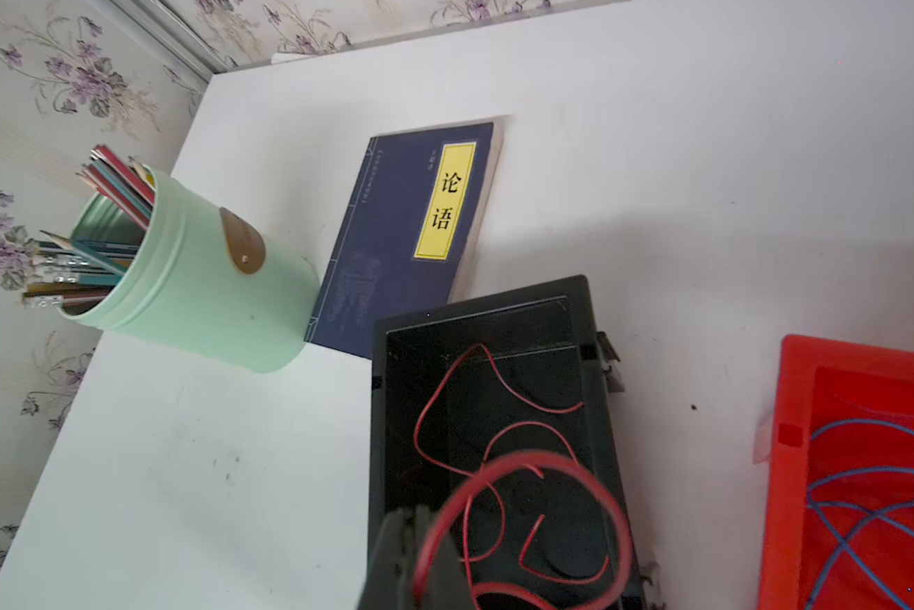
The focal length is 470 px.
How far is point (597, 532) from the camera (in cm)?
24.4
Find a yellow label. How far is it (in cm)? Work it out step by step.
Pixel: (459, 155)
Edges: (430, 259), (462, 143)
Apparent span = √((462 - 430)² + (259 - 143)²) = 120 px
True span ≈ 9.0 cm
Depth = focal length × true span / apparent span = 470 × 9.0 / 120 = 35.2 cm
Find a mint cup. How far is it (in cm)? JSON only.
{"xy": [214, 294], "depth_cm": 31.9}
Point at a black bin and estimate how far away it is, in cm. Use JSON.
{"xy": [537, 322], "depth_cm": 24.8}
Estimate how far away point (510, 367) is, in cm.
29.7
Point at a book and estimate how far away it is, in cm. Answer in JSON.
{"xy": [398, 267], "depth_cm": 36.2}
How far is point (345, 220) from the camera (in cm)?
41.2
